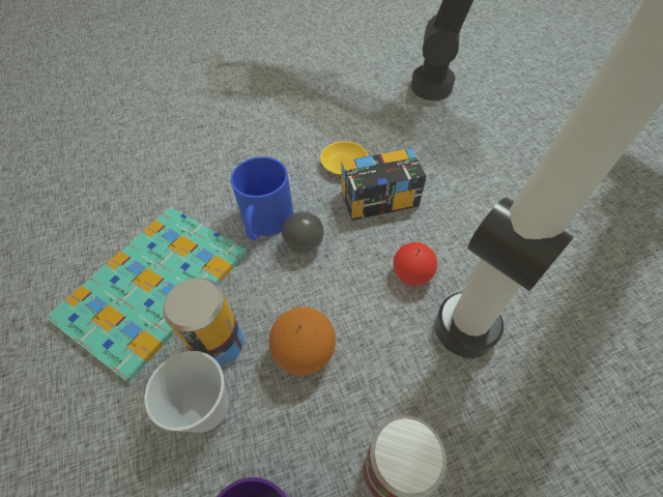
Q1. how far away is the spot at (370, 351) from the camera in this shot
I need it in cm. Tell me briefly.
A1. 52.8 centimetres, roughly.

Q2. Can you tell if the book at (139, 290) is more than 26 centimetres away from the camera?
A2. yes

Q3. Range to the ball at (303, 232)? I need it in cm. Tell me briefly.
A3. The ball at (303, 232) sits about 57.2 centimetres away.

